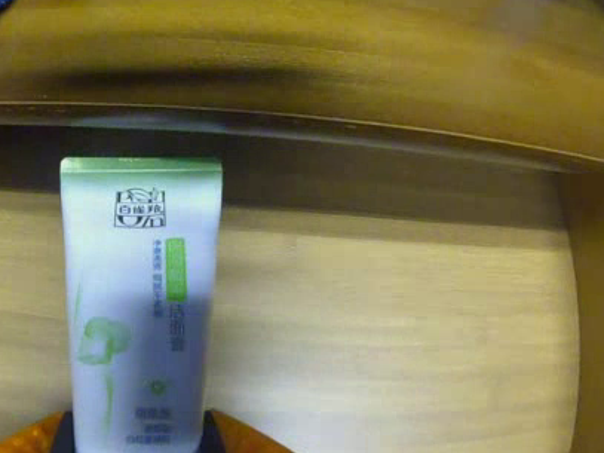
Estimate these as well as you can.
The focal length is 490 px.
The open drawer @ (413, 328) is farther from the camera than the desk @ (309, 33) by 9.9 centimeters.
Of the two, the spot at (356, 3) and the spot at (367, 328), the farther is the spot at (367, 328).
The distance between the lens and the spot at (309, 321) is 23.8 centimeters.
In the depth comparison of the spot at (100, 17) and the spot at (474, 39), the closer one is the spot at (100, 17).
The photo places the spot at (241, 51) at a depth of 14.1 centimeters.
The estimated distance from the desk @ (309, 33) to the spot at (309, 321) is 15.3 centimeters.
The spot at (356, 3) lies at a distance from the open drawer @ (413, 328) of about 17.8 centimeters.
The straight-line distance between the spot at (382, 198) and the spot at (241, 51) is 15.2 centimeters.
